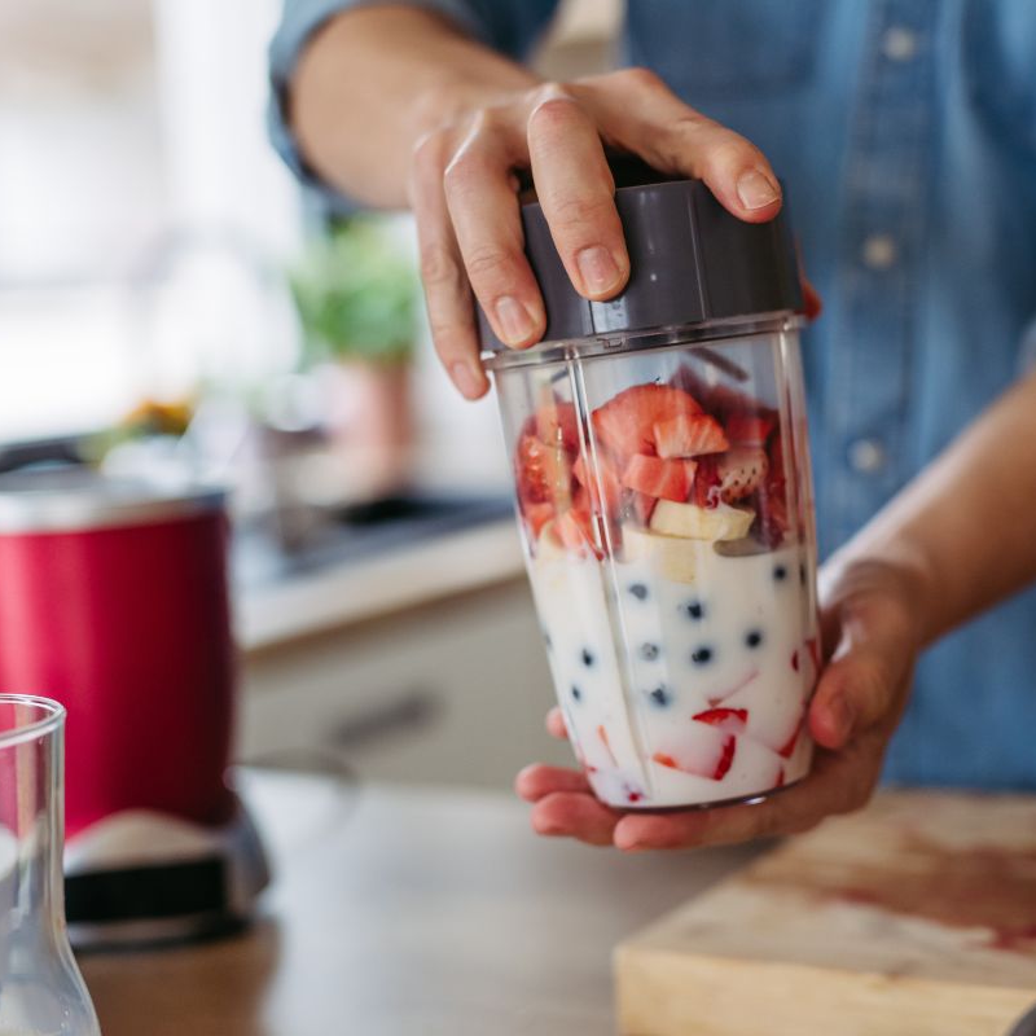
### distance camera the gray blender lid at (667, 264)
Somewhere near 72.6 centimeters.

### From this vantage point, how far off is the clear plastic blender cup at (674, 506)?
Maybe 74.6 centimeters.

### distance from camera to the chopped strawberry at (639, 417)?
Looks like 74.1 centimeters.

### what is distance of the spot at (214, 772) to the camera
Somewhere near 97.0 centimeters.

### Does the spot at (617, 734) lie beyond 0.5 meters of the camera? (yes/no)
yes

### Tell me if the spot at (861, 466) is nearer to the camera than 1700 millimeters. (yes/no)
yes

